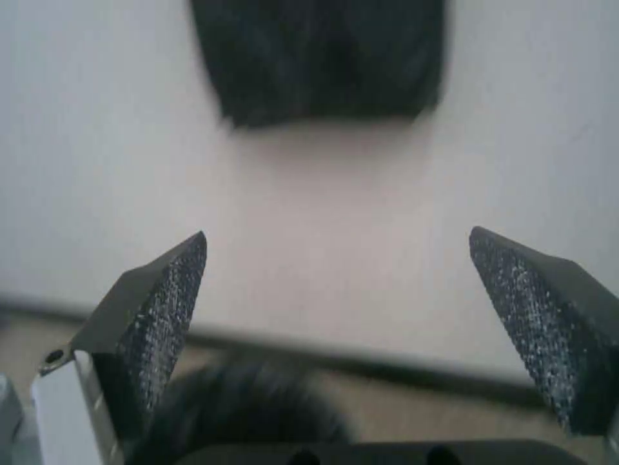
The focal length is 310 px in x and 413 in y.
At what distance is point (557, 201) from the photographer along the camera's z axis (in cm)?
42.2

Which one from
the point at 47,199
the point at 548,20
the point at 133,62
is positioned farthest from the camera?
the point at 47,199

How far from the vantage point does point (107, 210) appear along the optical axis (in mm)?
636

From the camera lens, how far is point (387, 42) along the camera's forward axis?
1.124 feet

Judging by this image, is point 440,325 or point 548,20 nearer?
point 548,20

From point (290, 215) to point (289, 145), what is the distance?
0.312ft

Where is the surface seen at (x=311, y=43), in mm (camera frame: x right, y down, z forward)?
(0, -163, 361)

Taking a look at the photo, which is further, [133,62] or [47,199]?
[47,199]

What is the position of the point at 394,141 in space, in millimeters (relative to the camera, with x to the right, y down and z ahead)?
(116, -95, 442)

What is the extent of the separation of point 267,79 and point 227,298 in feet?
1.270

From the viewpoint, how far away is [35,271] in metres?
0.795

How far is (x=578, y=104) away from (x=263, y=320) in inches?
22.52

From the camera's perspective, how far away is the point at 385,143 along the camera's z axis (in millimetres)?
446

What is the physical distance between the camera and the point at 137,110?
51.8 centimetres

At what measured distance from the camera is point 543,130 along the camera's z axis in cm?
38.8

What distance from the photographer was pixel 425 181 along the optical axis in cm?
45.4

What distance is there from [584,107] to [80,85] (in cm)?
72.9
